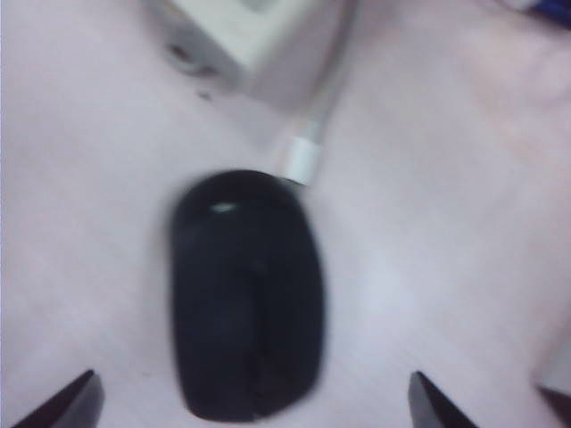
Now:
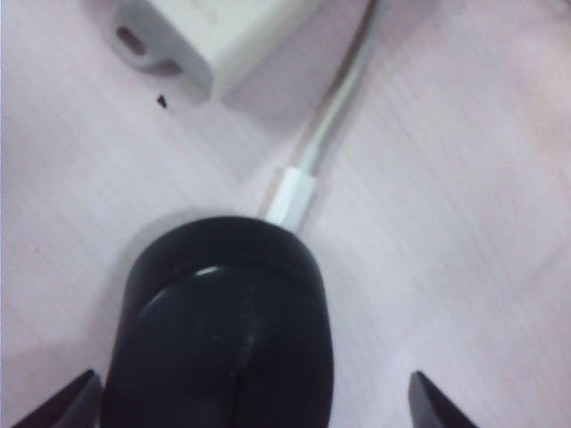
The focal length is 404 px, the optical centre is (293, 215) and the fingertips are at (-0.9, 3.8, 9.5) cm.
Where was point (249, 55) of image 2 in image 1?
[265, 58]
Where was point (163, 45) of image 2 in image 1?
[205, 56]
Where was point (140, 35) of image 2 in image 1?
[188, 50]
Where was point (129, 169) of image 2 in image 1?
[181, 144]
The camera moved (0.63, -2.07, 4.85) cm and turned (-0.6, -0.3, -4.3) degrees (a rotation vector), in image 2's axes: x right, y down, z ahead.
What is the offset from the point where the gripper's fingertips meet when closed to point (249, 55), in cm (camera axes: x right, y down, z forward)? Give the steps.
In image 1: (265, 58)
Lens distortion: small
With the camera's turn undone = (265, 58) rotated by (0.6, 0.3, 4.3) degrees = (279, 52)
Shift in x = 279 - 249 = 30 px
Pixels from centre = 279 - 293 = -14 px
Depth = (focal length * move right - pixels from centre * move ahead) / shift = (404 * 0.63 - (-14) * 4.85) / 30 = (254.52 - (-67.9)) / 30 = 322.42 / 30 = 10.7 cm
Right of the camera = (x - centre x) * depth / focal length = (249 - 293) * 10.7 / 404 = -1.2 cm
Down from the camera = (y - centre y) * depth / focal length = (55 - 215) * 10.7 / 404 = -4.2 cm
From the fingertips = (right, down, depth) - fingertips = (-1.2, -4.2, 10.7) - (-0.9, 3.8, 9.5) = (-0.3, -8.0, 1.2) cm
Is that point where the fingertips would close? no
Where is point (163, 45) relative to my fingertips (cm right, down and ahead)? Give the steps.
In image 1: (205, 56)
Lens distortion: small
With the camera's turn undone = (205, 56) rotated by (0.6, 0.3, 4.3) degrees = (219, 45)
Shift in x = 219 - 163 = 56 px
Pixels from centre = 219 - 293 = -74 px
Depth = (focal length * move right - pixels from centre * move ahead) / shift = (404 * 0.63 - (-74) * 4.85) / 56 = (254.52 - (-358.9)) / 56 = 613.42 / 56 = 11.0 cm
Right of the camera = (x - centre x) * depth / focal length = (163 - 293) * 11.0 / 404 = -3.5 cm
Down from the camera = (y - centre y) * depth / focal length = (45 - 215) * 11.0 / 404 = -4.6 cm
From the fingertips = (right, down, depth) - fingertips = (-3.5, -4.6, 11.0) - (-0.9, 3.8, 9.5) = (-2.6, -8.4, 1.5) cm
Is that point where the fingertips would close? no
